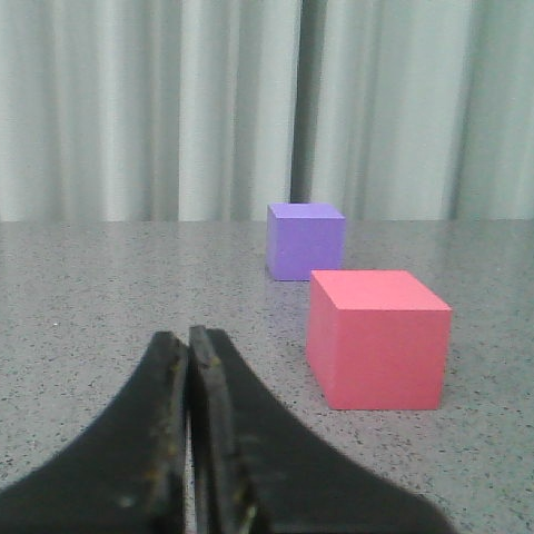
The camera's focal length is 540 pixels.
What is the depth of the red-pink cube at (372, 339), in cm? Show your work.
True size ≈ 8.1 cm
Opposite edges: (307, 339), (447, 339)
Size in pixels = 447 - 307 = 140 px
Distance from the camera = focal length * true size / size in pixels = 540 * 8.1 / 140 = 31.2 cm
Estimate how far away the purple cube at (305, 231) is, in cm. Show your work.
True size ≈ 7.2 cm
Opposite edges: (305, 204), (305, 279)
Size in pixels = 279 - 204 = 75 px
Distance from the camera = focal length * true size / size in pixels = 540 * 7.2 / 75 = 51.8 cm
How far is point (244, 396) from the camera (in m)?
0.084
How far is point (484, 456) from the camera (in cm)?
26.5
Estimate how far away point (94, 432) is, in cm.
7.4
